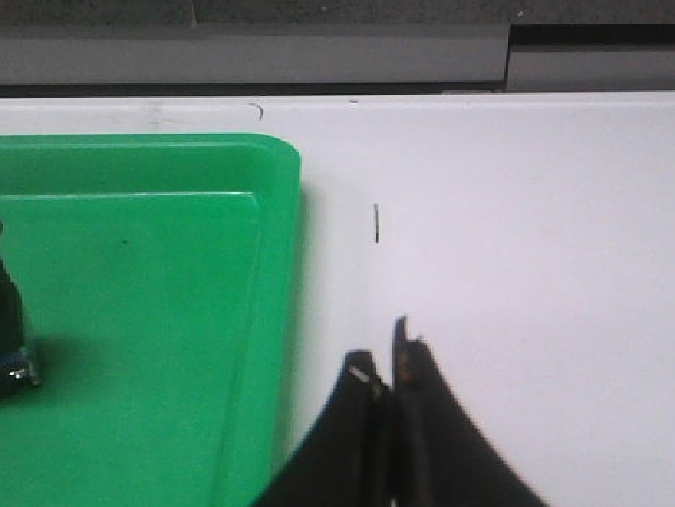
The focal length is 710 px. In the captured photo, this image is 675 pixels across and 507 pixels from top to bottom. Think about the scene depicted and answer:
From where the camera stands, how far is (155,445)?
28.2 cm

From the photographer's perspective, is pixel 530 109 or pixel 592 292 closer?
pixel 592 292

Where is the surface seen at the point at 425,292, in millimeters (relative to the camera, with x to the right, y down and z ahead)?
(44, 19, 351)

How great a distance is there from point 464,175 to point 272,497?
0.379 metres

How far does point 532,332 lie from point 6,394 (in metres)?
0.226

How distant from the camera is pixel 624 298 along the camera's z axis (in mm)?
341

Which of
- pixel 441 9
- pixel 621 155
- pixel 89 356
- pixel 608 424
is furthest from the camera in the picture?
pixel 441 9

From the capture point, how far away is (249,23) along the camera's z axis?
499 mm

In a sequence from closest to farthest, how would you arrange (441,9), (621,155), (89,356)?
1. (89,356)
2. (621,155)
3. (441,9)

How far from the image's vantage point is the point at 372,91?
53.8 centimetres

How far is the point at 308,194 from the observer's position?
423mm

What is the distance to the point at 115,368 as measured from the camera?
1.032 feet

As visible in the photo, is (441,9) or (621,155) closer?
(621,155)

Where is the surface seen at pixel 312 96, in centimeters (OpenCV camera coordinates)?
(-1.9, -11.8, 53.0)

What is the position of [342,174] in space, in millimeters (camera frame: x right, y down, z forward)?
(3, -50, 442)

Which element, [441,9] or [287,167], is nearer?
[287,167]

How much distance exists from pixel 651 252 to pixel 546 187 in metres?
0.078

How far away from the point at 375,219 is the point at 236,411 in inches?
6.63

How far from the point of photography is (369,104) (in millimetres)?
519

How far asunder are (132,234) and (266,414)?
0.563 feet

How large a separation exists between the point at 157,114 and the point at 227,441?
0.994 ft

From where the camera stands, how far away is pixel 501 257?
0.371 m

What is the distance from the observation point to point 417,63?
52.2 centimetres
